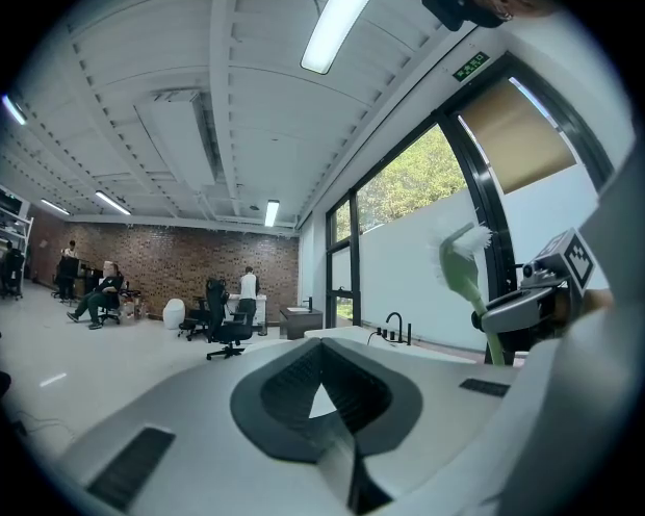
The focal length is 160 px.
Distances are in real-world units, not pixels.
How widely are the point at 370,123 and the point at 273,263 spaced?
428.5cm

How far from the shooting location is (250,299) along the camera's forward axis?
350.8 centimetres

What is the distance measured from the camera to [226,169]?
7.330 ft

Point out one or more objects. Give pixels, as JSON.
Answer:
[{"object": "brush", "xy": [460, 266]}]

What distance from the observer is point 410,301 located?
1.57 m

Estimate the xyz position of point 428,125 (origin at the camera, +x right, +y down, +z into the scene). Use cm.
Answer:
(121.4, -152.1, 127.0)

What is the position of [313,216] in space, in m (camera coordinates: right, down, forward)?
(-0.215, -1.002, 3.746)

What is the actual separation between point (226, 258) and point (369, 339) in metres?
4.36

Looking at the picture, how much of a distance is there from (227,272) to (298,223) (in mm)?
2590

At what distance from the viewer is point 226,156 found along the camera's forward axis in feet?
6.66

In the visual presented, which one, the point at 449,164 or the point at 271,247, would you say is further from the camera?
the point at 271,247

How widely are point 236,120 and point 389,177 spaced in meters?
2.33

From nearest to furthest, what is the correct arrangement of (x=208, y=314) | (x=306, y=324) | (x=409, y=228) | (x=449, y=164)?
(x=449, y=164)
(x=409, y=228)
(x=306, y=324)
(x=208, y=314)

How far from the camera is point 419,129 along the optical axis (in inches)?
54.39

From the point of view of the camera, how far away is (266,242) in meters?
4.83

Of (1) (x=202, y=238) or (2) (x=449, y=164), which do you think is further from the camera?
(1) (x=202, y=238)

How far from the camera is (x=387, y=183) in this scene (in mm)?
2030

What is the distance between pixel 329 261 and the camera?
139.33 inches
